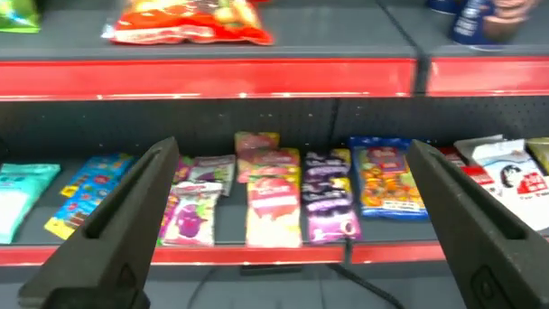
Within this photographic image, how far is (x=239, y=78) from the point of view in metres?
0.32

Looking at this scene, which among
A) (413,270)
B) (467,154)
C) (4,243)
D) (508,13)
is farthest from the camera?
(413,270)

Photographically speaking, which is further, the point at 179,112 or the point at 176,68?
the point at 179,112

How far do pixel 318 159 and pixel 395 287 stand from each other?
51.5cm

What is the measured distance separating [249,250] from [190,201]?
165 mm

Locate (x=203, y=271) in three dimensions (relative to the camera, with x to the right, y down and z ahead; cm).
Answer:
(-22.6, 37.3, 94.0)

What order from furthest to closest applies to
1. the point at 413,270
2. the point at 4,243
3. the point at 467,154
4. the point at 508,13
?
the point at 413,270
the point at 467,154
the point at 4,243
the point at 508,13

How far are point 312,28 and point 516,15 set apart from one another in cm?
20.0

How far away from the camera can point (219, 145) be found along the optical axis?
2.590 feet

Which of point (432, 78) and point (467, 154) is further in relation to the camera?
point (467, 154)

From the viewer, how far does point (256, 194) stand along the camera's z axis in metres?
0.65

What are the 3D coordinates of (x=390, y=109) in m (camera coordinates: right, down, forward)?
(0.285, -0.109, 0.741)

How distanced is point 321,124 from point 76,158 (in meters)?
0.64

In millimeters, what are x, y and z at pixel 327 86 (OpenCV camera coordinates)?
(56, -72, 322)

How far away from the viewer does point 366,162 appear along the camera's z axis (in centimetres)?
71.5

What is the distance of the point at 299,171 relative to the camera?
729 mm

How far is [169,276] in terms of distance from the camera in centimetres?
91.8

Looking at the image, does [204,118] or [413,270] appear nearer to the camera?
[204,118]

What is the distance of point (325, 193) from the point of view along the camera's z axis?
678 mm

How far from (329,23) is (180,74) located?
19.3 cm

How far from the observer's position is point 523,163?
0.71 metres

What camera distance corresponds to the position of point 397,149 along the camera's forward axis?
2.453 feet

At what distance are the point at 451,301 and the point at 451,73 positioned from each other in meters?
0.87
